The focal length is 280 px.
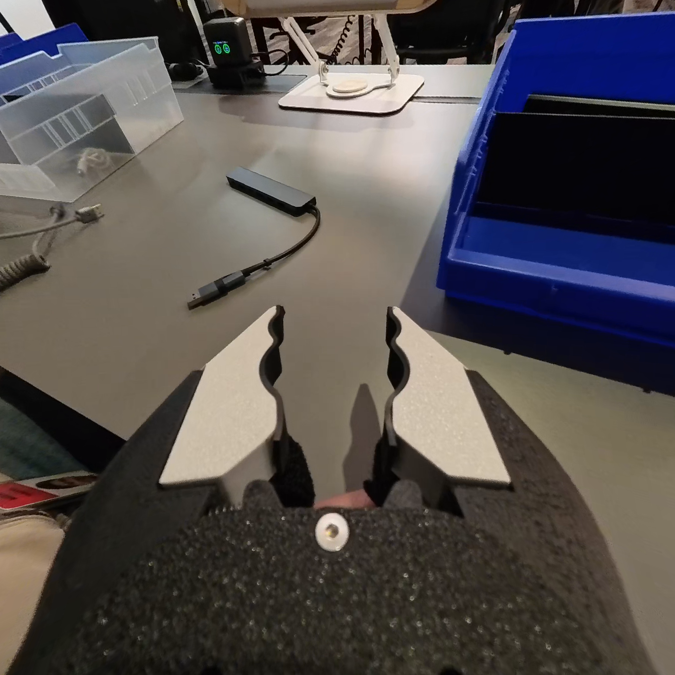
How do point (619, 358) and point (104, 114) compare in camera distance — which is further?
point (104, 114)

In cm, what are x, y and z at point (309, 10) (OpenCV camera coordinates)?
(-3.7, -42.8, 37.0)

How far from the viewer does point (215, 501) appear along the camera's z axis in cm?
6.1

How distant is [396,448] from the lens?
0.071 metres

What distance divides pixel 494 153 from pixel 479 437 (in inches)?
10.67

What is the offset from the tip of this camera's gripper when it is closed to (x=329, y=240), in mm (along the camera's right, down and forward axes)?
(-7, -80, 125)

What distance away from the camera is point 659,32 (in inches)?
9.68

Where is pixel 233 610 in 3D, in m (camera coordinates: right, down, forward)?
(-0.015, 0.040, 0.041)

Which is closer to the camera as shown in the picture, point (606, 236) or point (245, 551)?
point (245, 551)

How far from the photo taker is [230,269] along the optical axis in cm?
27.0

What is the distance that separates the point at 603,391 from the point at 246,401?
20.7 cm

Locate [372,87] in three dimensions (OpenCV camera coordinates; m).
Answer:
(0.058, -0.420, 0.475)

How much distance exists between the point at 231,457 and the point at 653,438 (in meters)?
0.217

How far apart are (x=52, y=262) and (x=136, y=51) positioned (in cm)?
34.6

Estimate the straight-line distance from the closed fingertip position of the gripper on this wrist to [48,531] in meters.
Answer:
0.240

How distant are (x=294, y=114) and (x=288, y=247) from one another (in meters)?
0.333

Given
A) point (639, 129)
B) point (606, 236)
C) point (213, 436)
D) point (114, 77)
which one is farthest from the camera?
point (114, 77)

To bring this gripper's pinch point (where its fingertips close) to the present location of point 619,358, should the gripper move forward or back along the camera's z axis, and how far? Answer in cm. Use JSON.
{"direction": "forward", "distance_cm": 2.9}

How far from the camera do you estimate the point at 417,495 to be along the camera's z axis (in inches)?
2.28

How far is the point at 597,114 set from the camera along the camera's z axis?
0.256m

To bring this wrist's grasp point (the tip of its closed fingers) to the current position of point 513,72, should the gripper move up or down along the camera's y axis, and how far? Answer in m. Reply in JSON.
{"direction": "up", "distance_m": 0.263}

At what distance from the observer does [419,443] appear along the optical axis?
0.069 m

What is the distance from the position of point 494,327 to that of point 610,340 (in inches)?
2.79

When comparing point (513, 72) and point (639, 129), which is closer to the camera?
point (639, 129)

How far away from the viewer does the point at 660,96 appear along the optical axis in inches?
10.58

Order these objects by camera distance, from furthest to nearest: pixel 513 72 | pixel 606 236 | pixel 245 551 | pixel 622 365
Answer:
pixel 513 72, pixel 606 236, pixel 622 365, pixel 245 551

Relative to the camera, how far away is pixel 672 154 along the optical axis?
0.206 metres
